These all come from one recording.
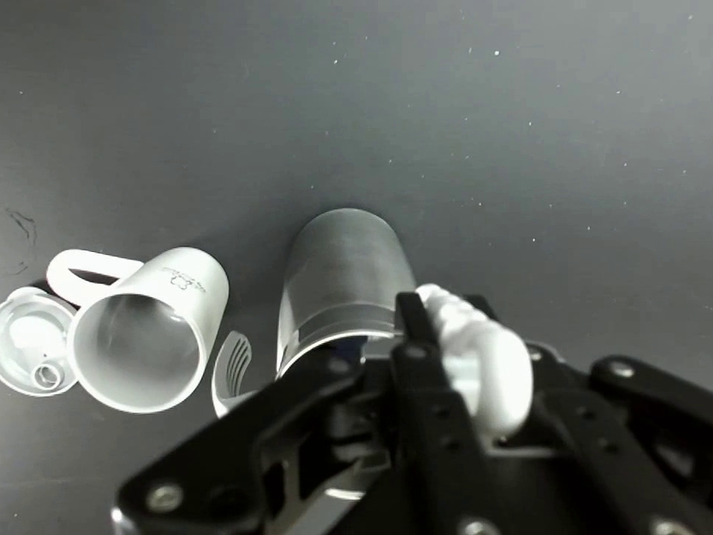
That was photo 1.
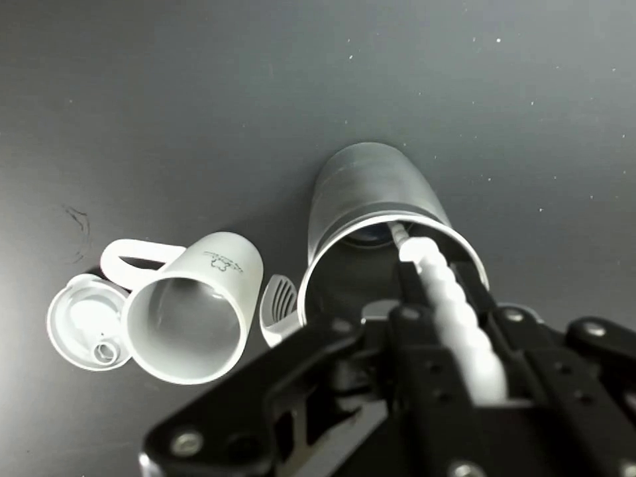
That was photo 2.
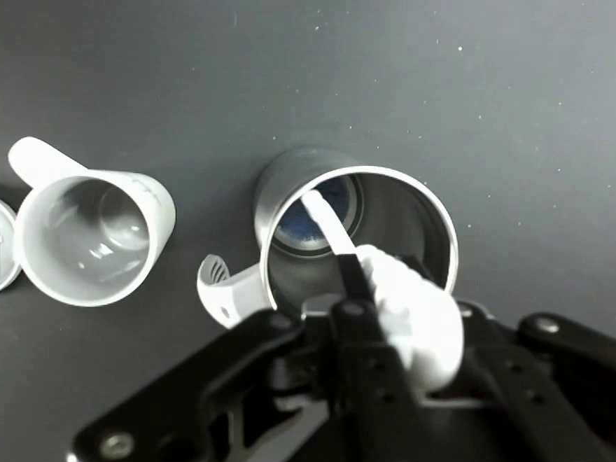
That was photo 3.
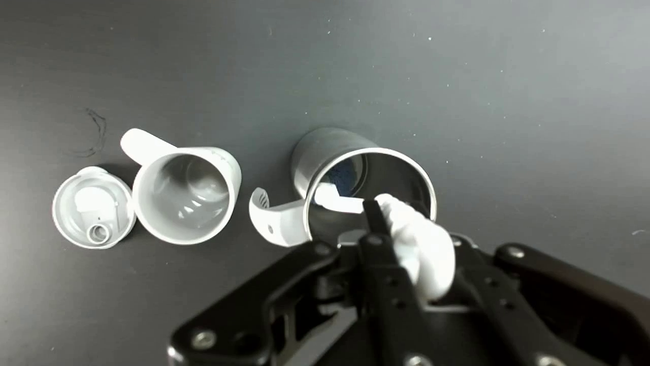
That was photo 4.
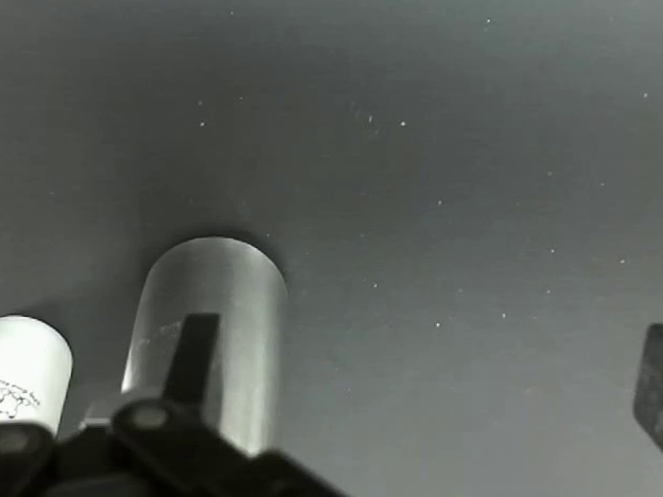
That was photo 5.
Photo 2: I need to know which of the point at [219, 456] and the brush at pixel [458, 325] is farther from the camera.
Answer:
the brush at pixel [458, 325]
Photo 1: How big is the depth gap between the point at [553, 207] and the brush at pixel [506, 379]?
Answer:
33 cm
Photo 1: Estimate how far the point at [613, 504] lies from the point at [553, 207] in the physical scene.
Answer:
40 cm
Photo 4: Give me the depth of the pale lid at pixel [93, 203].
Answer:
42 cm
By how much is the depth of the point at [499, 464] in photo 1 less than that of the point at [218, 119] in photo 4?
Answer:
34 cm
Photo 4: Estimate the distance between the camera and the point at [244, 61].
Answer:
43 cm
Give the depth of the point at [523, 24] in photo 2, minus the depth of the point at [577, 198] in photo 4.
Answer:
-12 cm
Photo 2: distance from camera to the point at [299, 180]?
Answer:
43 cm
